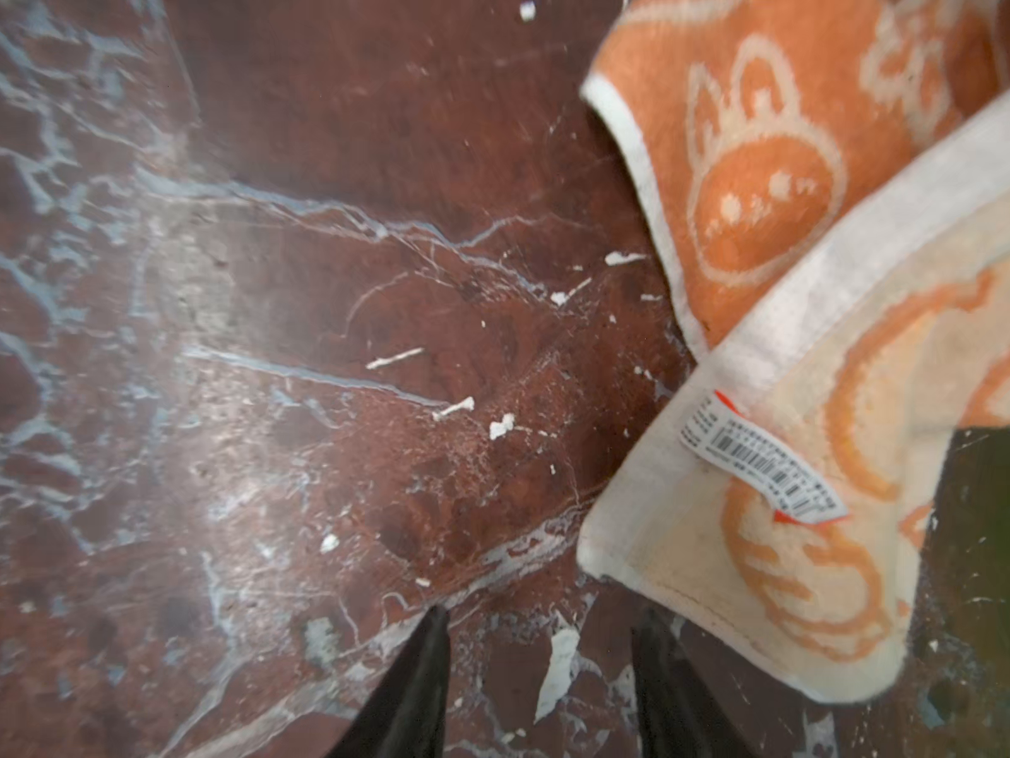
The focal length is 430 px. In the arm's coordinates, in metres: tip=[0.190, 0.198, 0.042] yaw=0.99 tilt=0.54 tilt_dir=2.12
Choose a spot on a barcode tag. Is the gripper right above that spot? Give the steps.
Barcode tag: at (760, 462)
Spot straight below the gripper: (502, 563)
Offset right in the picture ≈ 0.058 m
Offset up in the picture ≈ 0.032 m
Picture right, in the arm's axes = (cos(yaw), sin(yaw)) = (cos(0.99), sin(0.99)) = (0.549, 0.836)
Picture up, in the arm's axes = (-sin(yaw), cos(yaw)) = (-0.836, 0.549)
Move = offset right × picture right + offset up × picture up = 0.058 × (0.549, 0.836) + 0.032 × (-0.836, 0.549) = (0.005, 0.066) m
New position = tip + move = (0.190, 0.198) + (0.005, 0.066) = (0.195, 0.264) m
Distance to move = √(0.005² + 0.066²) = 0.066 m
Lined up (within 0.02 m)? 0.066 ≥ 0.02, so no
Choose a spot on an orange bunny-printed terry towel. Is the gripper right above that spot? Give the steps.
Orange bunny-printed terry towel: at (886, 322)
Spot straight below the gripper: (502, 563)
Offset right in the picture ≈ 0.074 m
Offset up in the picture ≈ 0.063 m
Picture right, in the arm's axes = (cos(yaw), sin(yaw)) = (cos(0.99), sin(0.99)) = (0.549, 0.836)
Picture up, in the arm's axes = (-sin(yaw), cos(yaw)) = (-0.836, 0.549)
Move = offset right × picture right + offset up × picture up = 0.074 × (0.549, 0.836) + 0.063 × (-0.836, 0.549) = (-0.012, 0.096) m
New position = tip + move = (0.190, 0.198) + (-0.012, 0.096) = (0.178, 0.294) m
Distance to move = √((-0.012)² + 0.096²) = 0.097 m
Lined up (within 0.02 m)? 0.097 ≥ 0.02, so no
